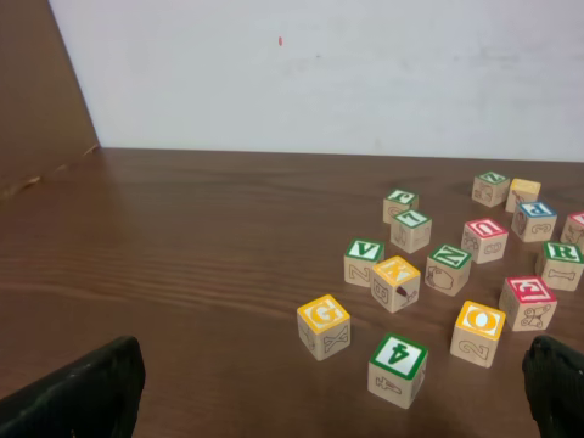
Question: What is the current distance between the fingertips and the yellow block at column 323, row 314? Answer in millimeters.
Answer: 198 millimeters

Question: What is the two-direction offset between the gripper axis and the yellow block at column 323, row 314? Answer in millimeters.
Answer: left: 5 millimeters, down: 118 millimeters

